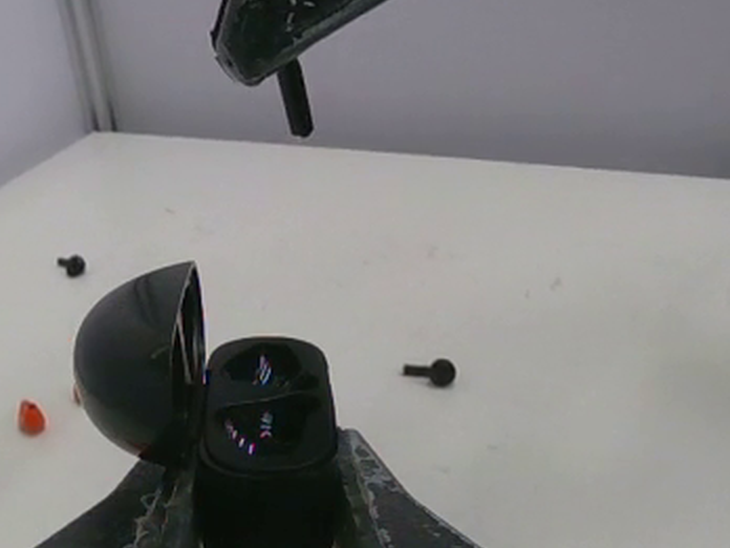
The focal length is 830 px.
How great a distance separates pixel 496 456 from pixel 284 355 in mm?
307

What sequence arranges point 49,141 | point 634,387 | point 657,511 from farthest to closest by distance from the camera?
point 49,141
point 634,387
point 657,511

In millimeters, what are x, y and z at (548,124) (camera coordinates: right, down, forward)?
(161, -131, 770)

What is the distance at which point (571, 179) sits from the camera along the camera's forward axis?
716 mm

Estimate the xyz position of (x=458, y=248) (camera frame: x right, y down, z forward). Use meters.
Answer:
(0.067, -0.017, 0.620)

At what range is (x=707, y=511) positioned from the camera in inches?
15.29

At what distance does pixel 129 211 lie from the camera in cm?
71.1

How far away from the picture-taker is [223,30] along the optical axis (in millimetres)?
185

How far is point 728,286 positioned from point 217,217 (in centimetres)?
38.5

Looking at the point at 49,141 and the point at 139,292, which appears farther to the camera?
the point at 49,141

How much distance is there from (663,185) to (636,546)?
0.397 m

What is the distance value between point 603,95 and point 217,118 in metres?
0.387

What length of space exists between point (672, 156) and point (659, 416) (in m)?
0.362

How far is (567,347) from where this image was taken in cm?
50.6

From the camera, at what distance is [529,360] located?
49.7 centimetres

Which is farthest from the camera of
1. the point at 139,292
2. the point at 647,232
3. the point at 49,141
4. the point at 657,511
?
the point at 49,141

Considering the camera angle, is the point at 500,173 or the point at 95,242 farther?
the point at 500,173

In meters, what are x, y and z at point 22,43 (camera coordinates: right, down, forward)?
(-0.342, -0.231, 0.807)

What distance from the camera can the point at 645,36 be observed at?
2.336ft

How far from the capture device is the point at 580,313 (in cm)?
53.8

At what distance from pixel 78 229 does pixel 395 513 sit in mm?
635

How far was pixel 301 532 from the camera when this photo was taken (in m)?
0.116

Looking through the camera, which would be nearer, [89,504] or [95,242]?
[89,504]
